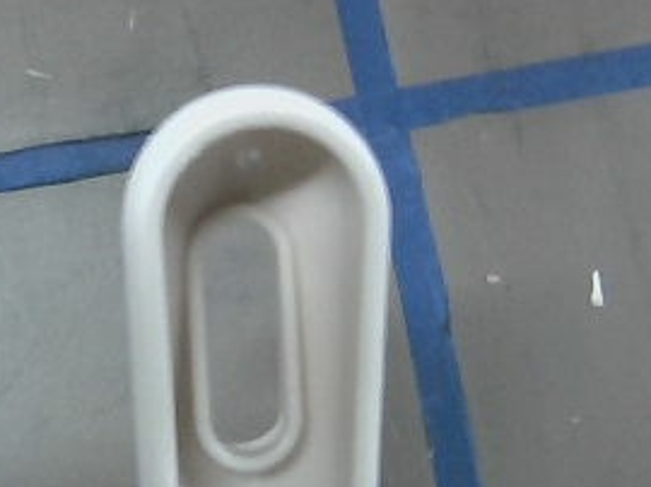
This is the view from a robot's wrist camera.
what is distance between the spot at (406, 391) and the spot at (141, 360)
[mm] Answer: 128
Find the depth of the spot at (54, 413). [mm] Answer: 245
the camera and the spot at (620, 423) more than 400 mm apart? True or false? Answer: False
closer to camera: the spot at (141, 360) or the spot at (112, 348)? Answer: spot at (141, 360)
